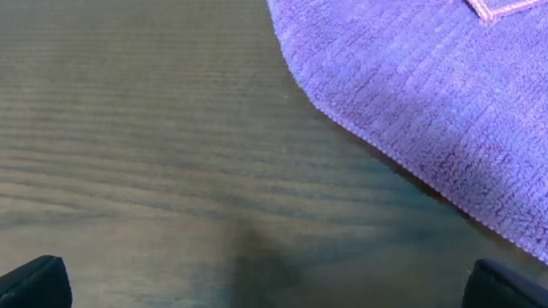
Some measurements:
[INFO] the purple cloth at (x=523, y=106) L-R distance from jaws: 12cm to the right
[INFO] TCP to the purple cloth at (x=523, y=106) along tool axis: 11cm
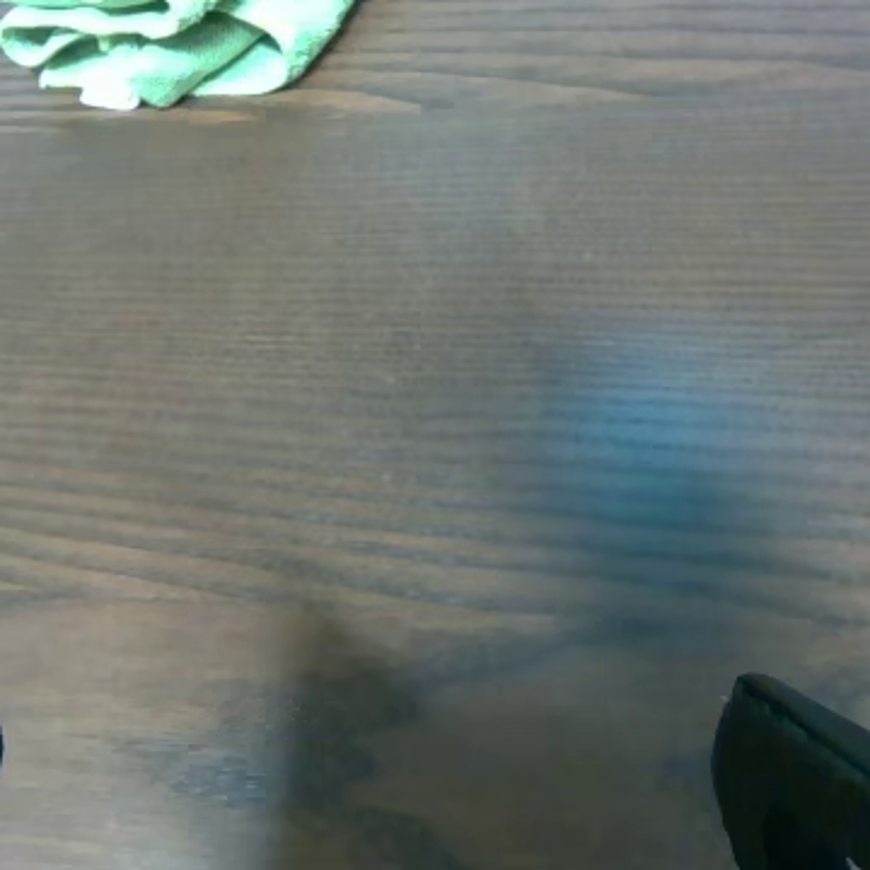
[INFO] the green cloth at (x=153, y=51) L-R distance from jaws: 7cm to the left
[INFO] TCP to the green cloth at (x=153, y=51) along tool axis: 25cm
